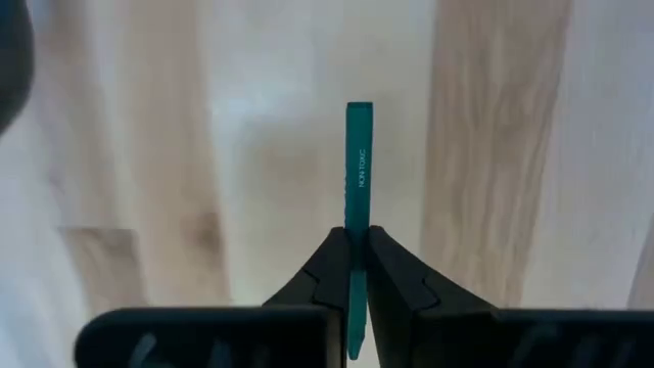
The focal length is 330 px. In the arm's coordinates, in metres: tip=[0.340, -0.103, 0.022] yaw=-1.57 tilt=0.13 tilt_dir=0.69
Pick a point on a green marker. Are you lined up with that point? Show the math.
Green marker: at (357, 175)
Spot straight below the gripper: (359, 215)
Offset right in the picture ≈ -0.001 m
Offset up in the picture ≈ 0.026 m
Picture right, in the arm's axes = (cos(yaw), sin(yaw)) = (cos(-1.57), sin(-1.57)) = (0.001, -1.000)
Picture up, in the arm's axes = (-sin(yaw), cos(yaw)) = (1.000, 0.001)
Move = offset right × picture right + offset up × picture up = -0.001 × (0.001, -1.000) + 0.026 × (1.000, 0.001) = (0.026, 0.001) m
Goal = tip + move = (0.340, -0.103) + (0.026, 0.001) = (0.366, -0.102) m
Distance to move = √(0.026² + 0.001²) = 0.026 m
Lined up (within 0.02 m)? 0.026 ≥ 0.02, so no
